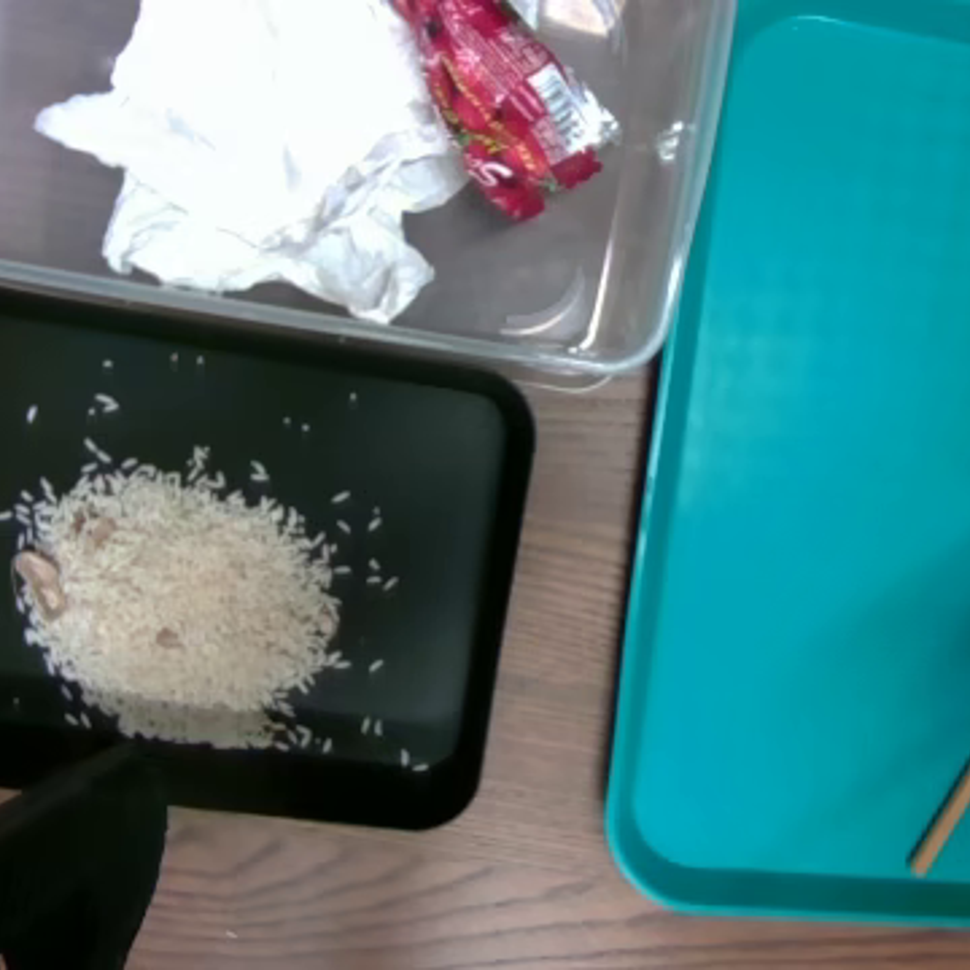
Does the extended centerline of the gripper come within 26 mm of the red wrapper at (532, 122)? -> no
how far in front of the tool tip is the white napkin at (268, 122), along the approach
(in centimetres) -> 28.6
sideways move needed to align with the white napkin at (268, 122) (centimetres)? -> 12.1 to the left
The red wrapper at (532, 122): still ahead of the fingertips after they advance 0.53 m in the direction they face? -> no
